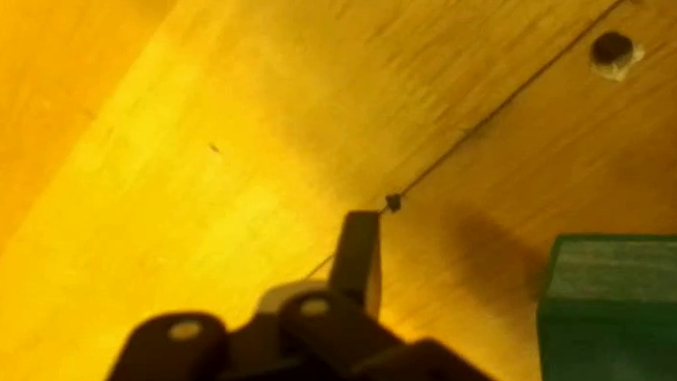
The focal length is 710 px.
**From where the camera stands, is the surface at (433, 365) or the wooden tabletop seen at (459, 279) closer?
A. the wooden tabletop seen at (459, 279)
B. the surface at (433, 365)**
B

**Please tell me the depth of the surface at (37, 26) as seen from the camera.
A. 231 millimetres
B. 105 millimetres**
A

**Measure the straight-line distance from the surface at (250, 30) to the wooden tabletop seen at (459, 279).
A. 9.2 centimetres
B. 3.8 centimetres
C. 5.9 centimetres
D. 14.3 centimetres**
A

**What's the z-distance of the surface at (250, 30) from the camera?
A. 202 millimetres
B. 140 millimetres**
A

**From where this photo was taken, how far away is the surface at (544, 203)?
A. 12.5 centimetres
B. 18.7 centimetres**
B

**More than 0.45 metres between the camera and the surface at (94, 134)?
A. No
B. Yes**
A

